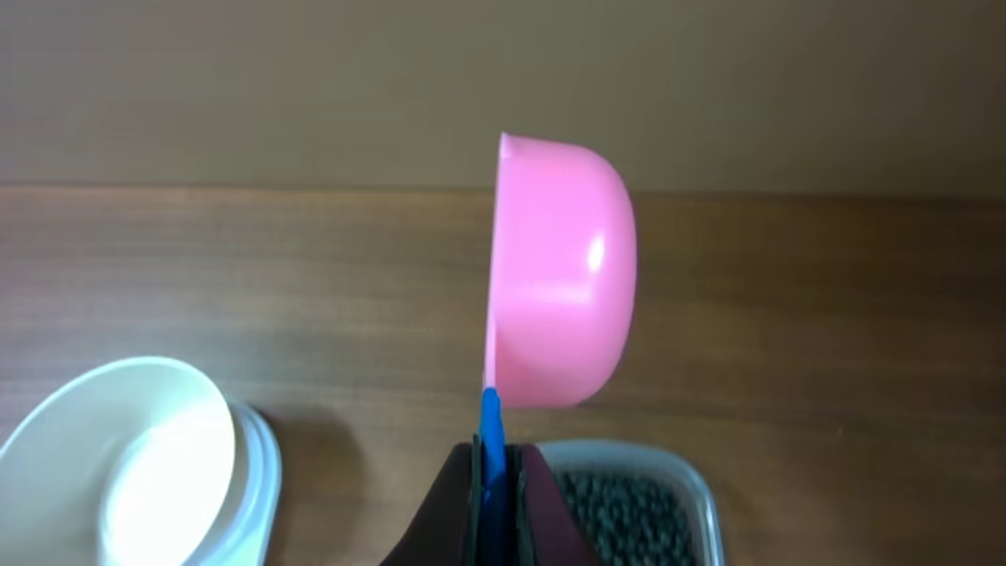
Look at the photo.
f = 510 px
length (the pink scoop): 62 mm
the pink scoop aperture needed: 32 mm
